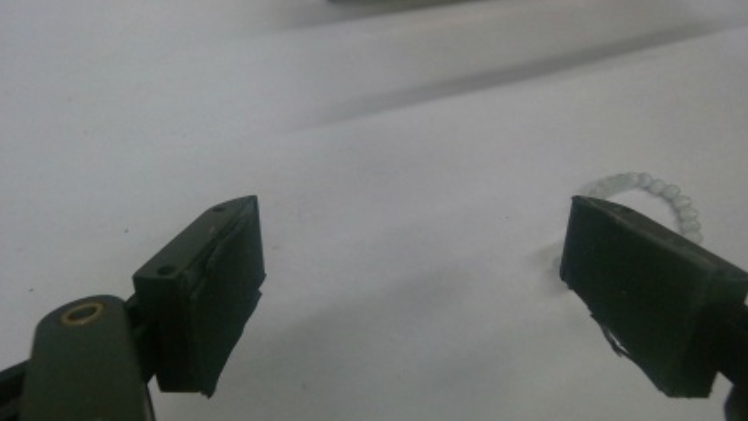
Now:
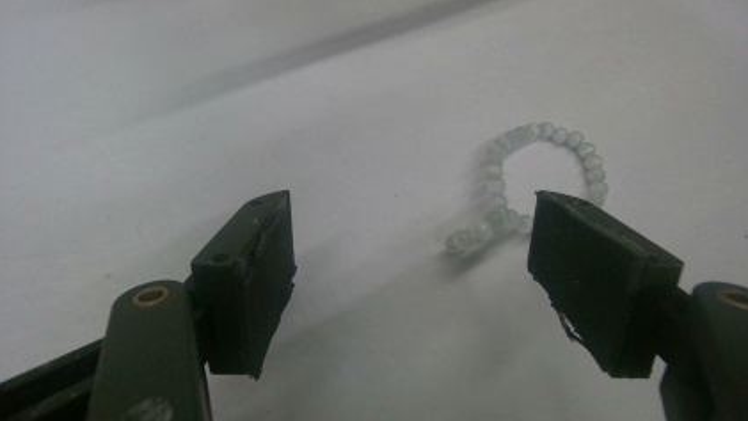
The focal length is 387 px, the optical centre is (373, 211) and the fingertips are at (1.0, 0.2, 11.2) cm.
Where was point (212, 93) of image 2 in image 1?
[355, 114]
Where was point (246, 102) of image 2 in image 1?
[382, 125]
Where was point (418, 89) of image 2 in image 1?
[529, 131]
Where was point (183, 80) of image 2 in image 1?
[332, 101]
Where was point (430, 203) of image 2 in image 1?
[537, 228]
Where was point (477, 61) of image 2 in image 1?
[582, 113]
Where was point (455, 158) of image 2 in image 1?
[560, 194]
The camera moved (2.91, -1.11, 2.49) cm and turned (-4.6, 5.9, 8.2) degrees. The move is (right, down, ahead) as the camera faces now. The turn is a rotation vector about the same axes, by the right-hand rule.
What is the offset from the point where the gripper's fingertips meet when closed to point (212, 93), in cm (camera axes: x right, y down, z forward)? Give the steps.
Same point in image 1: (355, 114)
Lens distortion: small
Corrected for the turn = (355, 114) rotated by (4.6, -5.9, -8.2) degrees = (297, 86)
Shift in x = 297 − 212 = 85 px
Pixels from centre = 297 − 373 = -76 px
Depth = (focal length × move right − pixels from centre × move ahead) / shift = (387 × 2.91 − (-76) × 2.49) / 85 = (1126.17 − (-189.24)) / 85 = 1315.41 / 85 = 15.5 cm
Right of the camera = (x − centre x) × depth / focal length = (212 − 373) × 15.5 / 387 = -6.4 cm
Down from the camera = (y − centre y) × depth / focal length = (93 − 211) × 15.5 / 387 = -4.7 cm
Offset = (right, down, depth) − fingertips = (-6.4, -4.7, 15.5) − (1.0, 0.2, 11.2) = (-7.4, -4.9, 4.3) cm
Between the fingers? no
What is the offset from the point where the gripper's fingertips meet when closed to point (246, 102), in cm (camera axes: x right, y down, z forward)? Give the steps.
Same point in image 1: (382, 125)
Lens distortion: small
Corrected for the turn = (382, 125) rotated by (4.6, -5.9, -8.2) degrees = (327, 94)
Shift in x = 327 − 246 = 81 px
Pixels from centre = 327 − 373 = -46 px
Depth = (focal length × move right − pixels from centre × move ahead) / shift = (387 × 2.91 − (-46) × 2.49) / 81 = (1126.17 − (-114.54)) / 81 = 1240.71 / 81 = 15.3 cm
Right of the camera = (x − centre x) × depth / focal length = (246 − 373) × 15.3 / 387 = -5.0 cm
Down from the camera = (y − centre y) × depth / focal length = (102 − 211) × 15.3 / 387 = -4.3 cm
Offset = (right, down, depth) − fingertips = (-5.0, -4.3, 15.3) − (1.0, 0.2, 11.2) = (-6.0, -4.5, 4.1) cm
Between the fingers? no
